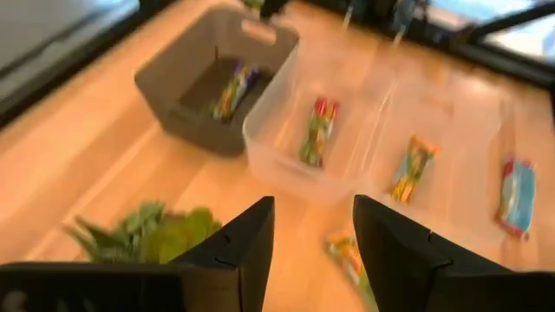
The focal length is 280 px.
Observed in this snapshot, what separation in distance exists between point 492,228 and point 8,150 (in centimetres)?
62.3

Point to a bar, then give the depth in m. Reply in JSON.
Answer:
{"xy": [233, 87], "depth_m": 0.413}

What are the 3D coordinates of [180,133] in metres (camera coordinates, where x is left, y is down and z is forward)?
(0.129, -0.032, 0.363)

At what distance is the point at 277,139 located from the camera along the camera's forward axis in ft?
1.311

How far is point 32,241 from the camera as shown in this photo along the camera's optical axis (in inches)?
11.40

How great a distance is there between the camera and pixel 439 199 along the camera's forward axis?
0.381 m

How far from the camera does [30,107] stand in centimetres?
37.3

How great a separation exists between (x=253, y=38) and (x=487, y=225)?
0.424m

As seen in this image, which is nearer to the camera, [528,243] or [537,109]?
[528,243]

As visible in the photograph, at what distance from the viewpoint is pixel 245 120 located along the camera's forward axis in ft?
1.015

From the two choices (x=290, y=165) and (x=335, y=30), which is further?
(x=335, y=30)

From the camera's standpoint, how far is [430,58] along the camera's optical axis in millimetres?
548

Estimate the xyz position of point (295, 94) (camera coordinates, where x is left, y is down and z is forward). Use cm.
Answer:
(-2.4, -10.4, 45.0)

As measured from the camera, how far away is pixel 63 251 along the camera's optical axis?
0.944 ft

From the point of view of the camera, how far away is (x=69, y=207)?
1.025ft

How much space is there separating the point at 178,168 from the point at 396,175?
0.286m

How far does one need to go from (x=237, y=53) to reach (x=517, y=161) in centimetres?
45.9

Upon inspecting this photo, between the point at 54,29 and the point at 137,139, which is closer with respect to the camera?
the point at 137,139
